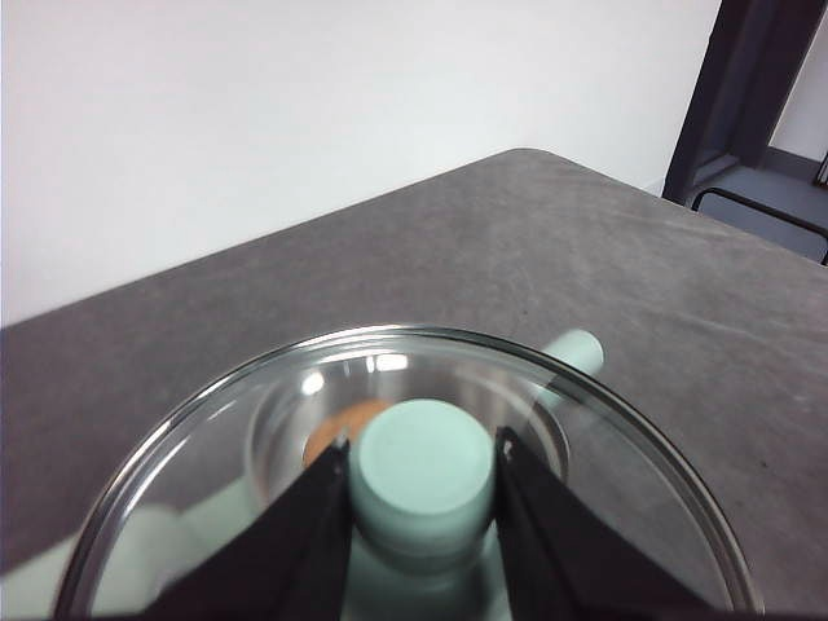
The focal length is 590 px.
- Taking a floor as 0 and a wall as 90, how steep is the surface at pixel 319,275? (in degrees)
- Approx. 0°
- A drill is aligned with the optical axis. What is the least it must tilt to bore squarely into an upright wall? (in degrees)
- Approx. 38°
